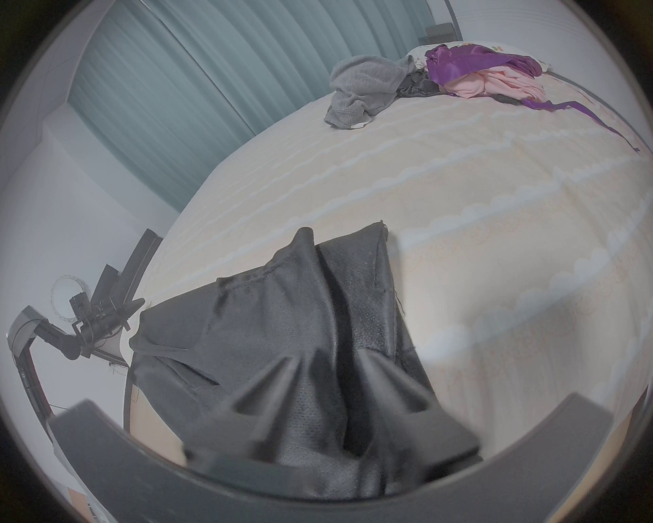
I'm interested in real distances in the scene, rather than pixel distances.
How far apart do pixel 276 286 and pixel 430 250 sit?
136mm

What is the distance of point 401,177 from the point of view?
0.526ft

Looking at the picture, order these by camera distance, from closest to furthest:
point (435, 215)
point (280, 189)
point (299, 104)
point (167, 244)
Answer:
point (435, 215), point (280, 189), point (167, 244), point (299, 104)

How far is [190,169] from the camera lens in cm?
147.1

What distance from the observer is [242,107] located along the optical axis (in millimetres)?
1067

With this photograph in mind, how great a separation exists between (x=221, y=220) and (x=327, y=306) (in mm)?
334

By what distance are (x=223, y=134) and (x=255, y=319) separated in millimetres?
1834

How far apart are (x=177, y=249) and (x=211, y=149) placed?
151.7cm

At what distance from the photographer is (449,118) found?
0.593 feet

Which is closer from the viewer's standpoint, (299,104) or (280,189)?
(280,189)

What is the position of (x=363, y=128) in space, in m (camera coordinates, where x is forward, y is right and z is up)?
(0.266, 0.067, 0.238)

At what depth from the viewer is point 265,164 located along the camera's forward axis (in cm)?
40.8

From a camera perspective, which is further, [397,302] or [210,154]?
[210,154]

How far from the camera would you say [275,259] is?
0.176 meters

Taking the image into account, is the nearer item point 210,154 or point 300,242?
point 300,242

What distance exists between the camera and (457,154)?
14.1 cm

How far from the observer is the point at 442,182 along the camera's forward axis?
134 mm

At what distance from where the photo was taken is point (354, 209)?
0.167m

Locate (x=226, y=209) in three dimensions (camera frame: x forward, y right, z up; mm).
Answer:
(361, -228, 120)

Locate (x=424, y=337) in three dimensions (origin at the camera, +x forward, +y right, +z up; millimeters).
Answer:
(88, 56, -43)

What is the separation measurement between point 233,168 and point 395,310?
0.810m

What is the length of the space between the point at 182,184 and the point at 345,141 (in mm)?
2296

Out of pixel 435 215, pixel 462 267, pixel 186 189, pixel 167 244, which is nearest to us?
pixel 462 267
